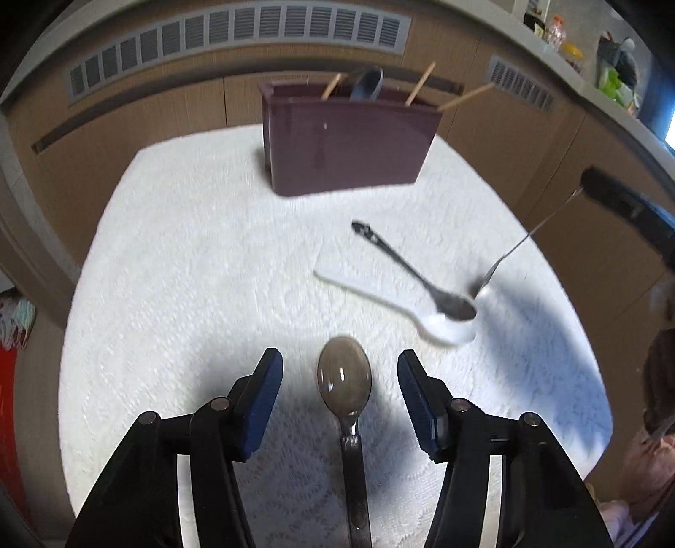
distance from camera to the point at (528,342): 0.19 m
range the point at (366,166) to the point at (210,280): 0.19 m
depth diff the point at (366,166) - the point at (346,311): 0.06 m
